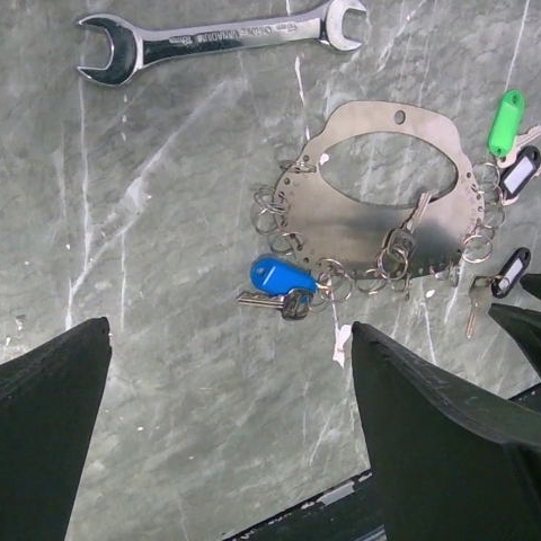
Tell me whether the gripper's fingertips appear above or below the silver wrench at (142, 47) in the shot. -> The gripper's fingertips appear below the silver wrench at (142, 47) in the shot.
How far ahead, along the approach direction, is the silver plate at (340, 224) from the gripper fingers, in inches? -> I'd say 6.0 inches.
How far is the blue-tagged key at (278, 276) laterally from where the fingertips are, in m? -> 0.024 metres right, approximately.
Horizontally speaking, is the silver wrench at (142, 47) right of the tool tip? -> No
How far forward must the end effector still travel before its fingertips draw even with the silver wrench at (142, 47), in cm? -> Still 17.1 centimetres.
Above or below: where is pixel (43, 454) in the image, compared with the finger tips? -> In the image, pixel (43, 454) is below the finger tips.
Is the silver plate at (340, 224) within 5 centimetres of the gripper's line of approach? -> No
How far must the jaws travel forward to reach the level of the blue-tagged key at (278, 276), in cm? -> 11.7 centimetres.
